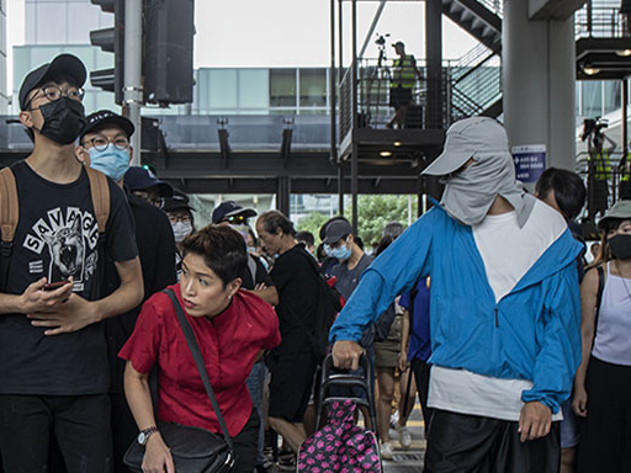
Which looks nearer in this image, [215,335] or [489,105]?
[215,335]

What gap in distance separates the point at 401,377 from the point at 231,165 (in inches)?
508

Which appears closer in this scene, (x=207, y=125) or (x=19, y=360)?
(x=19, y=360)

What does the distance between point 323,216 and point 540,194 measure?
2455 inches

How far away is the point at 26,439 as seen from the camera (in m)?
3.59

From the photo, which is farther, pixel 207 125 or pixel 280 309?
pixel 207 125

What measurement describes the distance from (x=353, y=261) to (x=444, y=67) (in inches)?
439

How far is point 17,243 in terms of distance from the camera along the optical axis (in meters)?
3.74

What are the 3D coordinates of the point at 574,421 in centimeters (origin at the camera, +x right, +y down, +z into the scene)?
(147, 107, 580)

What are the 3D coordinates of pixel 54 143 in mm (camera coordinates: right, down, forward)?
(-999, -359, 3750)

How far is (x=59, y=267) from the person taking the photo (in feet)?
12.3

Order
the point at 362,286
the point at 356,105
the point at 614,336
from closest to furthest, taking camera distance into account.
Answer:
1. the point at 362,286
2. the point at 614,336
3. the point at 356,105

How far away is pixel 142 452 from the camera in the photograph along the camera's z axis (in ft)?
12.2

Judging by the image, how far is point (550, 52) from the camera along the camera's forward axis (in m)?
13.9

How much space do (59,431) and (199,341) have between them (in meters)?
0.65

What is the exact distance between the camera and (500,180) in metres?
4.36

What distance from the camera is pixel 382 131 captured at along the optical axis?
16.7 m

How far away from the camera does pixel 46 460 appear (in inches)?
144

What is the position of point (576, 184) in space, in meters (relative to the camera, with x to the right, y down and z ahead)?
(1.40, -0.27, 5.60)

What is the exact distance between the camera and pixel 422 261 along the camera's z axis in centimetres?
443

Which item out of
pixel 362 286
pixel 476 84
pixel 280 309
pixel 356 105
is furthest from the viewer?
pixel 476 84

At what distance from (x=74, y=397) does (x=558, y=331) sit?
2030 millimetres

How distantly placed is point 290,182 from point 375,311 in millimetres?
20758
